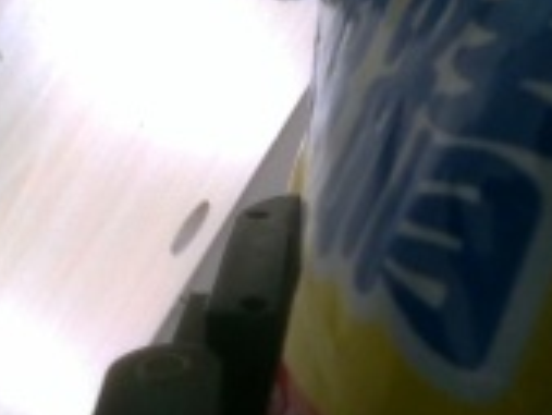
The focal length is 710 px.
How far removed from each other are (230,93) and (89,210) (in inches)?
3.75

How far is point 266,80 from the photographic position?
0.388 meters

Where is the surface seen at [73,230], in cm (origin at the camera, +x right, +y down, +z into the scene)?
(-8.7, 1.0, 31.4)

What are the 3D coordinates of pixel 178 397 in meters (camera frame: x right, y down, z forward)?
(-0.010, 0.021, 0.078)

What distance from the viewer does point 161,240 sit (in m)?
0.387

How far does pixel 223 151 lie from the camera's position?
15.55 inches

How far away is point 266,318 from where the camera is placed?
0.302 feet

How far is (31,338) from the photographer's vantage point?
1.082ft

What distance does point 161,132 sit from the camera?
331 millimetres

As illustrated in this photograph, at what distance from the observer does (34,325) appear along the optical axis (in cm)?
32.6

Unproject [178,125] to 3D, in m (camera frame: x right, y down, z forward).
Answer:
(-0.045, -0.038, 0.338)

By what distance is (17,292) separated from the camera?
303 mm

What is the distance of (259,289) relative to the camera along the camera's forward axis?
0.098m
